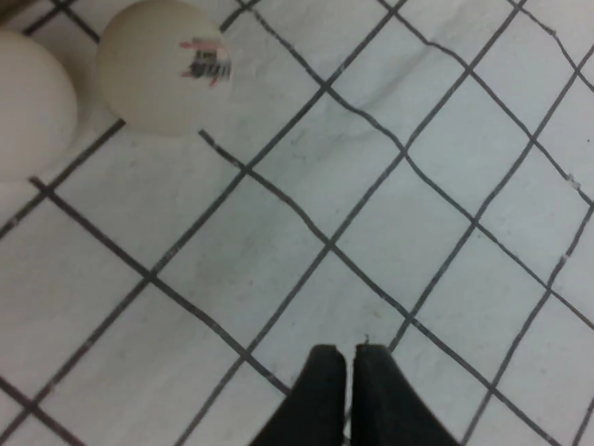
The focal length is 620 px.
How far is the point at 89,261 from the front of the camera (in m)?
0.193

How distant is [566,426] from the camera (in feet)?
0.752

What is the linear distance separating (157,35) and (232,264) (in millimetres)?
73

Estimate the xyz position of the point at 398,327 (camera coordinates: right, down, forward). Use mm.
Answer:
(36, 37, 218)

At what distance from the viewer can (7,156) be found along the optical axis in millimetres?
169

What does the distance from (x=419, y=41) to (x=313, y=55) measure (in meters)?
0.050

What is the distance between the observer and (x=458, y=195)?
24.0cm

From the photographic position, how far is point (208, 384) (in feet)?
0.634

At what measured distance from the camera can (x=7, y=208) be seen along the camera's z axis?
0.625ft

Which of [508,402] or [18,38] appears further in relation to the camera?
[508,402]

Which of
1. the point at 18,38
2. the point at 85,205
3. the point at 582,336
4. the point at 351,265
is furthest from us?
the point at 582,336

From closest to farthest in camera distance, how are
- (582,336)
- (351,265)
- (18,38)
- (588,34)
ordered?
(18,38), (351,265), (582,336), (588,34)

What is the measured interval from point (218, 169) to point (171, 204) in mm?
20

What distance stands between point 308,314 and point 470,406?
6.9cm

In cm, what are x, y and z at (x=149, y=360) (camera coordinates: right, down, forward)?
(-4.4, 4.1, 19.0)

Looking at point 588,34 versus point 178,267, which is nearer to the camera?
point 178,267

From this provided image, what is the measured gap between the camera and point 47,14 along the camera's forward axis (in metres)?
0.208

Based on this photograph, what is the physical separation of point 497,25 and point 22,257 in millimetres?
212

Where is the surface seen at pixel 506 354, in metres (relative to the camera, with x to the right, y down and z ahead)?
(0.079, 0.050, 0.229)

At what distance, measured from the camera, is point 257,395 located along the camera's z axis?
0.647 feet

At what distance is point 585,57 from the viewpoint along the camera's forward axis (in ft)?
0.935

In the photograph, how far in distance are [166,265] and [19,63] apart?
0.070 metres

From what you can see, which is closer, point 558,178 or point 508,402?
point 508,402
